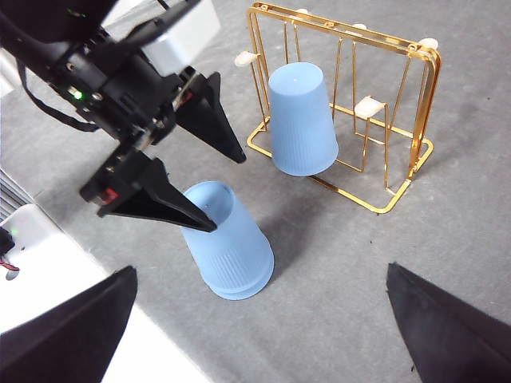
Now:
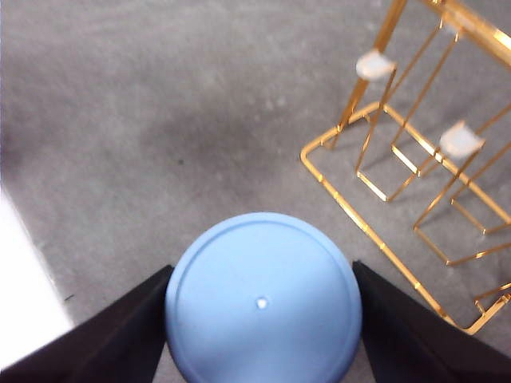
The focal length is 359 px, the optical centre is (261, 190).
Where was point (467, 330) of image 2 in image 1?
[385, 208]
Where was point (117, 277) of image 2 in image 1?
[142, 252]
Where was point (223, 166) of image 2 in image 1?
[196, 166]
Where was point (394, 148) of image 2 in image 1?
hidden
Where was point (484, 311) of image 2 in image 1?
[395, 193]
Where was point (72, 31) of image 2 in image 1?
hidden
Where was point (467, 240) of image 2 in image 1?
[374, 154]
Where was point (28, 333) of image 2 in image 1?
hidden
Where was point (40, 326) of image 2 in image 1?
hidden
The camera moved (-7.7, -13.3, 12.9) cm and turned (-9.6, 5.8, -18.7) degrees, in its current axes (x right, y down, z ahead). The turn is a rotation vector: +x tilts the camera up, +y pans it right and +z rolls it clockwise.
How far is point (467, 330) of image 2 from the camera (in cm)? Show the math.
Same point in image 1: (385, 208)
Lens distortion: small
Without the rotation = (385, 208) rotated by (9.6, -5.8, 18.7) degrees = (344, 181)
Disparity in y = 181 − 330 = -149 px
Pixels from centre = 181 − 190 = -9 px
Depth = (focal length × move down − pixels from centre × move ahead) ÷ disparity = (359 × (-13.3) − (-9) × 12.9) ÷ (-149) = (-4774.7 − (-116.1)) ÷ (-149) = -4658.6 ÷ (-149) = 31.3 cm
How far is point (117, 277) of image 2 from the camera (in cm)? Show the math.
Same point in image 1: (142, 252)
Lens distortion: small
Without the rotation = (142, 252) rotated by (9.6, -5.8, 18.7) degrees = (97, 145)
Disparity in y = 145 − 277 = -132 px
Pixels from centre = 145 − 190 = -45 px
Depth = (focal length × move down − pixels from centre × move ahead) ÷ disparity = (359 × (-13.3) − (-45) × 12.9) ÷ (-132) = (-4774.7 − (-580.5)) ÷ (-132) = -4194.2 ÷ (-132) = 31.8 cm
